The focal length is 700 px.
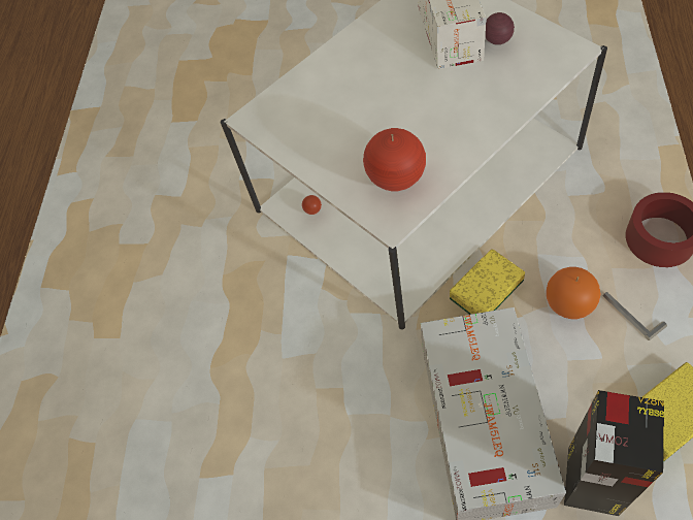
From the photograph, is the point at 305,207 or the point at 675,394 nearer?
the point at 675,394

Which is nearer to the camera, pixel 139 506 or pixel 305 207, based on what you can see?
pixel 139 506

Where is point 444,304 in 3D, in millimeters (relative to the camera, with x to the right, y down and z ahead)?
(143, 65, 1013)

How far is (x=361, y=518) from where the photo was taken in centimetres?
87.5

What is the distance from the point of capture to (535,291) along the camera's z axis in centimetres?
100.6

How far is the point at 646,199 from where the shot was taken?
100.8 cm

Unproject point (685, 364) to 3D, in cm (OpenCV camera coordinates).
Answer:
(43.7, 13.5, 88.7)

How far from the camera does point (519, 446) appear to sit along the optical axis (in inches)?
32.17

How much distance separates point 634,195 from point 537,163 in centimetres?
15.7

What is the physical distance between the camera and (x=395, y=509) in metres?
0.875

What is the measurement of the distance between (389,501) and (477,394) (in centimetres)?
17.8

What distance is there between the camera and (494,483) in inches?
31.46

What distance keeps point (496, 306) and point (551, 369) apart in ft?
0.379

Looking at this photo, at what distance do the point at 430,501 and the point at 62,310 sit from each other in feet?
2.041

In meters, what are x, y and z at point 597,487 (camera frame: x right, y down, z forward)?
(0.274, 0.248, 0.754)

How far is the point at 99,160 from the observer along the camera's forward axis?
124.0 centimetres

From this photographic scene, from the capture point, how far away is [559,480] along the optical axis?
0.792 m

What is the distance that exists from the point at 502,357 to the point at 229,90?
728mm

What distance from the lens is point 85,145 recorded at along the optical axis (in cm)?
126.2

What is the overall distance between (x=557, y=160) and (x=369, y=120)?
0.358 metres
